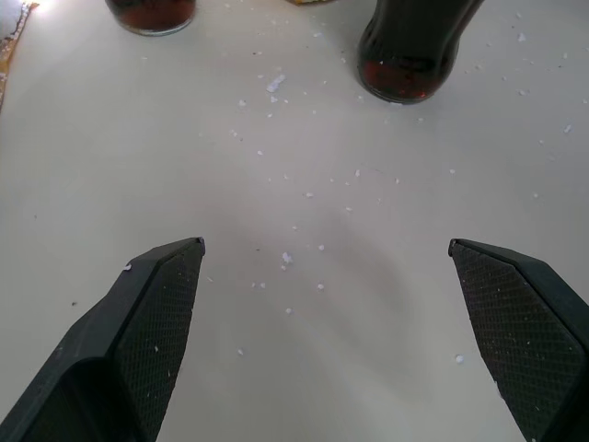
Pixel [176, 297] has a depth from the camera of 81 millimetres.
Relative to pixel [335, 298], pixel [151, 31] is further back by 74 millimetres.
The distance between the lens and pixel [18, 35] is 226 millimetres.
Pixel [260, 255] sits 166 millimetres from the camera.
